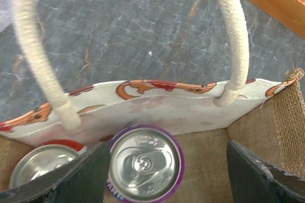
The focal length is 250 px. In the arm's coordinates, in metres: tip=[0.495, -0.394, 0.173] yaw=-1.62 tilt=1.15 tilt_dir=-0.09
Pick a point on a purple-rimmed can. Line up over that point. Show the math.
Purple-rimmed can: at (146, 164)
Spot straight below the gripper: (163, 152)
Error right in the picture ≈ -0.012 m
Error up in the picture ≈ -0.009 m
Picture right, in the arm's axes = (cos(yaw), sin(yaw)) = (cos(-1.62), sin(-1.62)) = (-0.049, -0.999)
Picture up, in the arm's axes = (-sin(yaw), cos(yaw)) = (0.999, -0.049)
Move = error right × picture right + error up × picture up = -0.012 × (-0.049, -0.999) + (-0.009) × (0.999, -0.049) = (-0.008, 0.012) m
Goal = tip + move = (0.495, -0.394) + (-0.008, 0.012) = (0.487, -0.382) m
Length of the move = √((-0.008)² + 0.012²) = 0.014 m
Lined up before moving (within 0.02 m)? 0.014 < 0.02, so yes
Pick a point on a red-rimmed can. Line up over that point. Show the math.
Red-rimmed can: at (43, 163)
Spot straight below the gripper: (163, 152)
Error right in the picture ≈ -0.084 m
Error up in the picture ≈ -0.009 m
Picture right, in the arm's axes = (cos(yaw), sin(yaw)) = (cos(-1.62), sin(-1.62)) = (-0.049, -0.999)
Picture up, in the arm's axes = (-sin(yaw), cos(yaw)) = (0.999, -0.049)
Move = error right × picture right + error up × picture up = -0.084 × (-0.049, -0.999) + (-0.009) × (0.999, -0.049) = (-0.005, 0.084) m
Goal = tip + move = (0.495, -0.394) + (-0.005, 0.084) = (0.490, -0.310) m
Length of the move = √((-0.005)² + 0.084²) = 0.084 m
Lined up before moving (within 0.02 m)? 0.084 ≥ 0.02, so no
